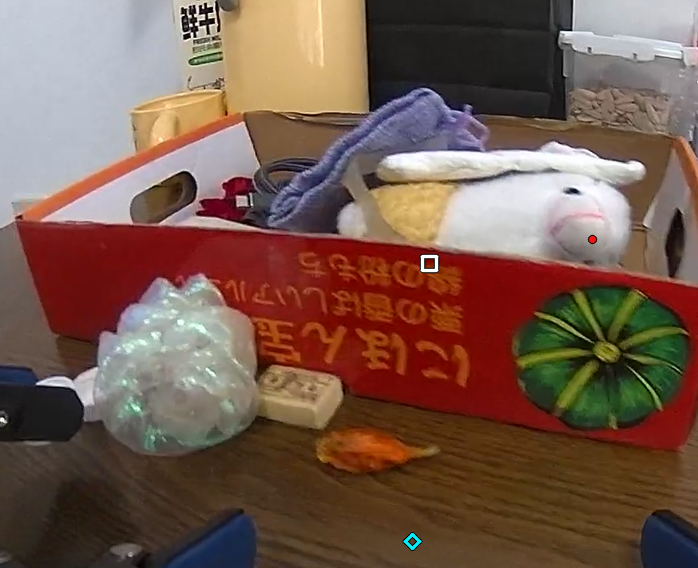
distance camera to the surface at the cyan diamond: 17.3 centimeters.
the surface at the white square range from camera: 19.4 centimeters.
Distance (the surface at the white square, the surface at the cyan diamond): 8.9 centimeters.
